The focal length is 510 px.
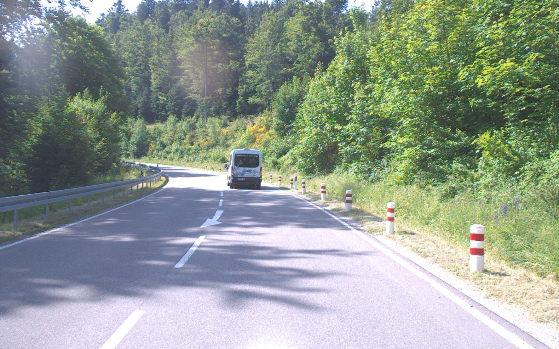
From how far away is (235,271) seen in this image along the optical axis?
764 centimetres

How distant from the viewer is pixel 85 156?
36.2 meters

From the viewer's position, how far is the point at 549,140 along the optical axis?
13.4m

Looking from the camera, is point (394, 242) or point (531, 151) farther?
point (531, 151)

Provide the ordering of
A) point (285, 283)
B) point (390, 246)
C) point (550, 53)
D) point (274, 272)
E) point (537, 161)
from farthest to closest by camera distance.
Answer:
point (550, 53) → point (537, 161) → point (390, 246) → point (274, 272) → point (285, 283)

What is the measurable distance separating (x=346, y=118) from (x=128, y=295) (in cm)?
2676

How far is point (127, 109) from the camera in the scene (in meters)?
66.1

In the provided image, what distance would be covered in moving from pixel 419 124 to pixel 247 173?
1420cm

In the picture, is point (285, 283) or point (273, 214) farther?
point (273, 214)

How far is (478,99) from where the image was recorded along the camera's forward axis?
1619cm

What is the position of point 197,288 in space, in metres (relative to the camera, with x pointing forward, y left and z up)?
(6.57, 1.06, -1.39)

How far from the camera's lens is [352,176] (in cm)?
2956

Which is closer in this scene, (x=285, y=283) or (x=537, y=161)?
(x=285, y=283)

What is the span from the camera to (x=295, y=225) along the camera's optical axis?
44.6ft

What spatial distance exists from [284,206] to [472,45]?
8767mm

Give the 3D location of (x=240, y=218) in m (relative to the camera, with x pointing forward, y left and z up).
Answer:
(15.17, 1.15, -1.26)

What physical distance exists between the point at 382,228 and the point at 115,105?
57056 mm

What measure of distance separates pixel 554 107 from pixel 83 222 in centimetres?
1367

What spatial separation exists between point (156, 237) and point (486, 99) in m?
11.3

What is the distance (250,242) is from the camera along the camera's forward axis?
414 inches

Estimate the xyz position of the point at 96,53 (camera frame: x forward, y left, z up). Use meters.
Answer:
(61.78, 22.21, 13.95)

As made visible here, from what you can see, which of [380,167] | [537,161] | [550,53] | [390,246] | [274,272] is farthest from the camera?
[380,167]

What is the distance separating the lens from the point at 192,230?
12.4 metres
